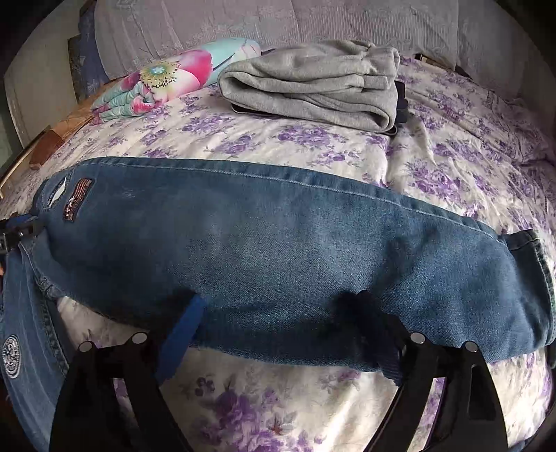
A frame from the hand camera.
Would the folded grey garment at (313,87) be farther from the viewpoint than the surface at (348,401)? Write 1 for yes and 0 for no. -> 1
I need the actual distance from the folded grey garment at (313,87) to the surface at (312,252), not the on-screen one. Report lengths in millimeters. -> 216
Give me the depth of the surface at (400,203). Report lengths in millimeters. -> 141
